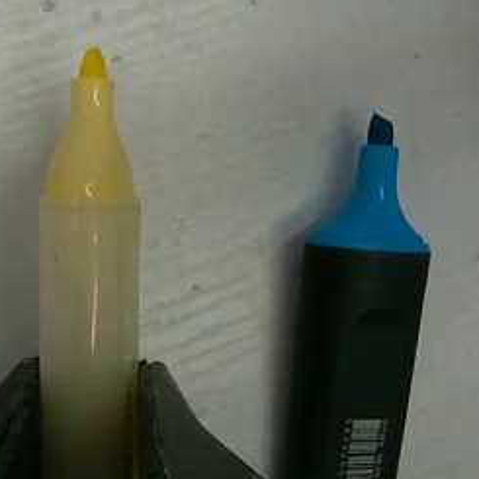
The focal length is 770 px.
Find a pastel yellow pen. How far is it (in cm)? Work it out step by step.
Position in the image: (90, 212)
Opposite edges: (40, 351), (137, 351)
Apparent span = 137 - 40 = 97 px
Real span ≈ 1.8 cm
Depth = focal length × real span / apparent span = 770 × 1.8 / 97 = 14.3 cm
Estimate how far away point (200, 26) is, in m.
0.15
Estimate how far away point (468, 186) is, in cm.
17.4
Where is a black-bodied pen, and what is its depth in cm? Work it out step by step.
Position in the image: (364, 261)
Opposite edges: (297, 314), (417, 331)
Apparent span = √((417 - 297)² + (331 - 314)²) = 121 px
Real span ≈ 2.5 cm
Depth = focal length × real span / apparent span = 770 × 2.5 / 121 = 15.9 cm
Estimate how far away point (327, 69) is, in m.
0.16
